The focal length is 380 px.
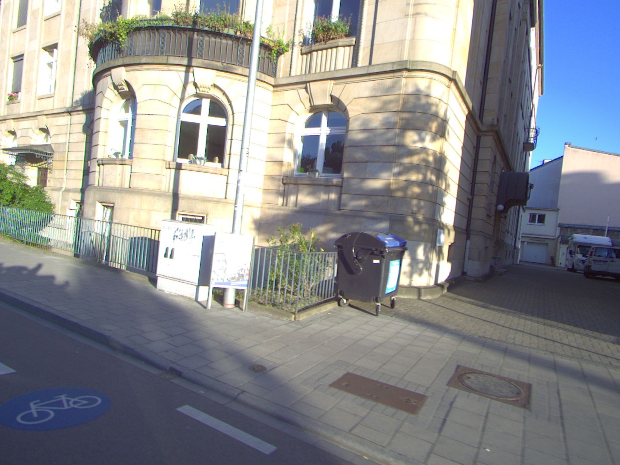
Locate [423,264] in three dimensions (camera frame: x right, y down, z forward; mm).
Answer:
(2764, 738, 9316)

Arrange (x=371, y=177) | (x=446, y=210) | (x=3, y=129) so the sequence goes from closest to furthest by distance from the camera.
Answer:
(x=371, y=177) < (x=446, y=210) < (x=3, y=129)

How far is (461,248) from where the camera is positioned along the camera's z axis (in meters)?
12.6

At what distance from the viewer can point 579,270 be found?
1114 inches

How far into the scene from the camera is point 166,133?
416 inches

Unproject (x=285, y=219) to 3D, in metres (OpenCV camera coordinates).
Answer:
(-0.68, -0.34, 10.78)

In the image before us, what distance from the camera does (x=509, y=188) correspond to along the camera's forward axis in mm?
16115

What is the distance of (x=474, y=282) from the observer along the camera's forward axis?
1286 centimetres

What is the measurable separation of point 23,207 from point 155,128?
359 inches

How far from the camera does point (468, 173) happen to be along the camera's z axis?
12.7 metres

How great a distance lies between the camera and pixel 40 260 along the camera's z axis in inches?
373

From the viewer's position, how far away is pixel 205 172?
1054 cm

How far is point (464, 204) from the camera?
12706 millimetres

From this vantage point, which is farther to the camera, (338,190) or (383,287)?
(338,190)

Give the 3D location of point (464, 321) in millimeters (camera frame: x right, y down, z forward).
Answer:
(2971, 1657, 7356)

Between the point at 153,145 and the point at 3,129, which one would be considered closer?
the point at 153,145

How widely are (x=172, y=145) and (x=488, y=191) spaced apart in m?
10.6

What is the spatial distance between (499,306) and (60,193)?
18206 millimetres

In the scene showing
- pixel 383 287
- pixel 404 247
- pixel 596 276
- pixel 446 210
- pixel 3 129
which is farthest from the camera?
pixel 596 276

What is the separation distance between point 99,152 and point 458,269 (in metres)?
11.9

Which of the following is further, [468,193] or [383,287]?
[468,193]

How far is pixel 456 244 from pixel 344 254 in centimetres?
600

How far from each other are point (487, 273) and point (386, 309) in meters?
9.17
